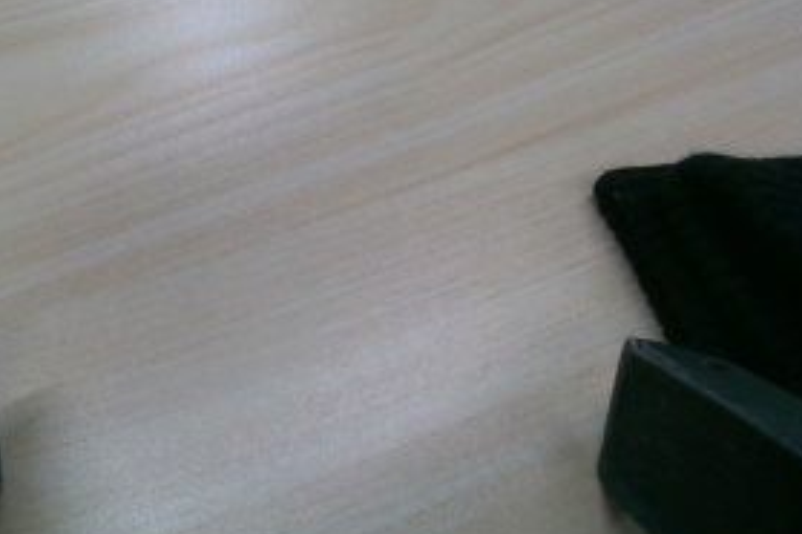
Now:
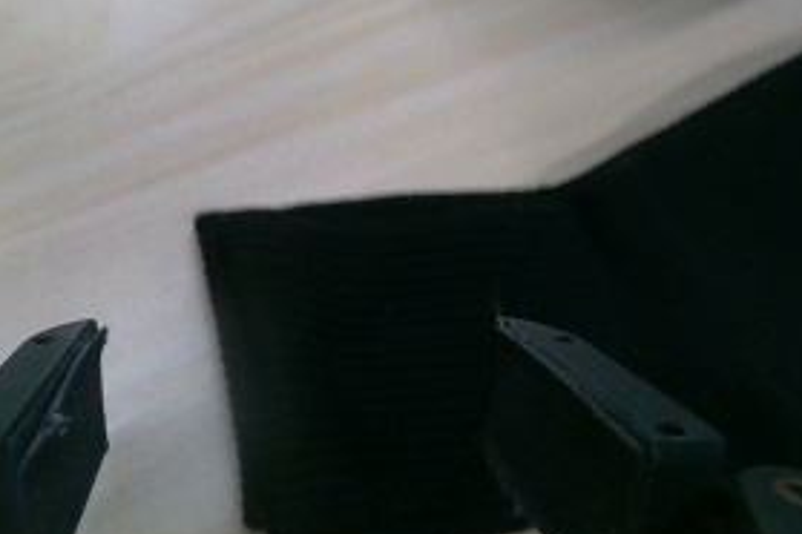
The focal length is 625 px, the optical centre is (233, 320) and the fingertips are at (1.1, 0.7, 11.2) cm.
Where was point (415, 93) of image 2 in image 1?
out of view
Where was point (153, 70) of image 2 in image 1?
[500, 31]
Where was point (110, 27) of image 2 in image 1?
out of view
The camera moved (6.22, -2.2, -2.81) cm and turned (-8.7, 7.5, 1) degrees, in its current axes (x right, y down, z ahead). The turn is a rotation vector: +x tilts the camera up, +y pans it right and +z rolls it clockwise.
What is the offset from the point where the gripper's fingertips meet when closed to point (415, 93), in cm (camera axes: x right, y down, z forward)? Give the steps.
Same point in image 1: out of view, so can't triangulate
Depth: about 17.3 cm
Right of the camera = (x - centre x) * depth / focal length = (415 - 233) * 17.3 / 625 = 5.0 cm
Down from the camera = (y - centre y) * depth / focal length = (93 - 320) * 17.3 / 625 = -6.3 cm
From the fingertips = (right, down, depth) - fingertips = (5.0, -6.3, 17.3) - (1.1, 0.7, 11.2) = (3.9, -7.0, 6.1) cm
Would the fingertips close on that exact spot? no
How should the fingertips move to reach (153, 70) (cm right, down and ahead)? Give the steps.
Same point in image 1: (500, 31)
Lens distortion: small
Without the rotation = (500, 31) rotated by (8.7, -7.5, -1) degrees = (420, -81)
Disparity in x = 420 - 153 = 267 px
Pixels from centre = 420 - 233 = 187 px
Depth = (focal length * move right - pixels from centre * move ahead) / disparity = (625 * 6.22 - 187 * (-2.81)) / 267 = (3887.5 - (-525.47)) / 267 = 4412.97 / 267 = 16.5 cm
Right of the camera = (x - centre x) * depth / focal length = (153 - 233) * 16.5 / 625 = -2.1 cm
Down from the camera = (y - centre y) * depth / focal length = (70 - 320) * 16.5 / 625 = -6.6 cm
From the fingertips = (right, down, depth) - fingertips = (-2.1, -6.6, 16.5) - (1.1, 0.7, 11.2) = (-3.2, -7.3, 5.3) cm
Would the fingertips close on that exact spot? no
